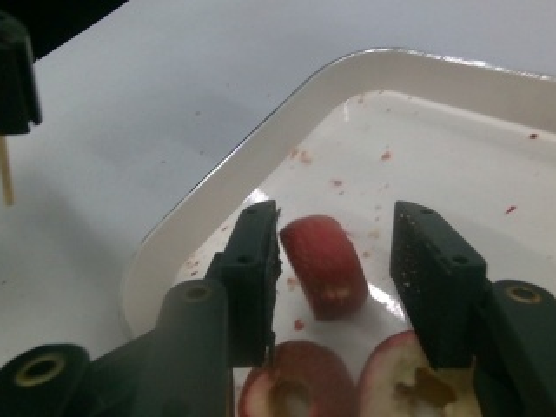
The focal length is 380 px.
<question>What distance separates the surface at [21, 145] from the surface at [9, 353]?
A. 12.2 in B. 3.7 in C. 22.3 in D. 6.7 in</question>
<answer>D</answer>
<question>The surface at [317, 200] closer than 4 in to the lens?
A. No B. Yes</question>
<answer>A</answer>
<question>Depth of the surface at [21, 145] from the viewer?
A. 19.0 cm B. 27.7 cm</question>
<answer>B</answer>
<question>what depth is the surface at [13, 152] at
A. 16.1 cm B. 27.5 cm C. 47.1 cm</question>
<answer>B</answer>
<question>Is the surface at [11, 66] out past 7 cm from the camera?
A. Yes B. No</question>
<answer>A</answer>
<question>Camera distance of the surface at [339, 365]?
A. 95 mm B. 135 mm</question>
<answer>A</answer>
